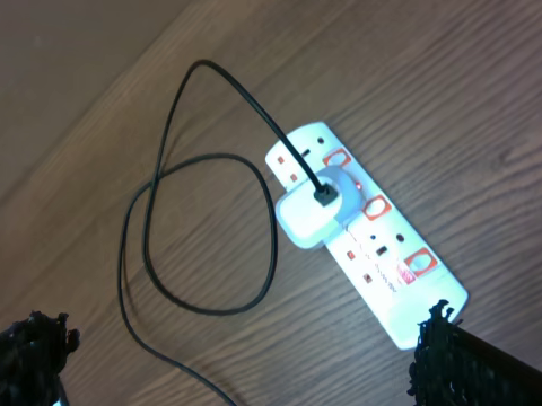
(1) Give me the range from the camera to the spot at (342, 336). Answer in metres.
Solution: 0.33 metres
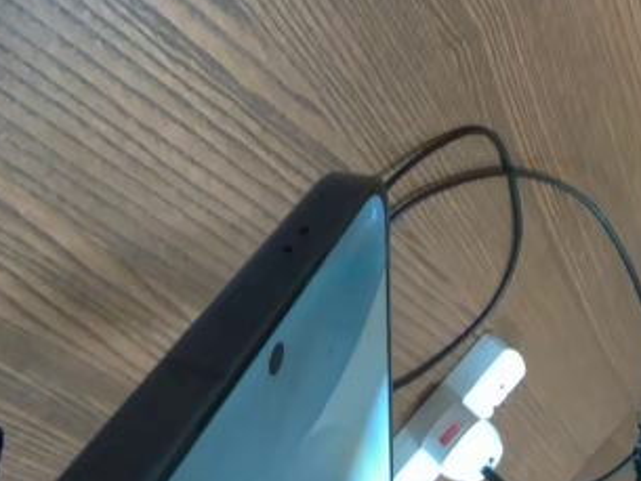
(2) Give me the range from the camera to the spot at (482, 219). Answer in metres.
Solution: 0.47 metres
